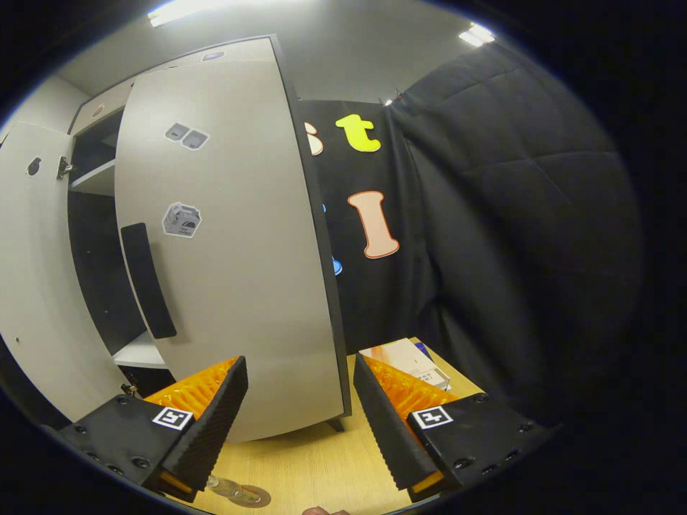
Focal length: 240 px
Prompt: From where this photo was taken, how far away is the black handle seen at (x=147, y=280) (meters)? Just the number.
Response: 0.183

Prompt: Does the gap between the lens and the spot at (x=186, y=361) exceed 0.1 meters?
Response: yes

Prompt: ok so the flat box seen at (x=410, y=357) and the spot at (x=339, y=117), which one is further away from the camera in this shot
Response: spot at (x=339, y=117)

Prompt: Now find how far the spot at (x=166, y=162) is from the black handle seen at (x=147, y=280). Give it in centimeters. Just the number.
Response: 17.6

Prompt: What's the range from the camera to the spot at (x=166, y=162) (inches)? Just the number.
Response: 7.9

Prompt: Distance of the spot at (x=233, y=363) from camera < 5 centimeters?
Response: no

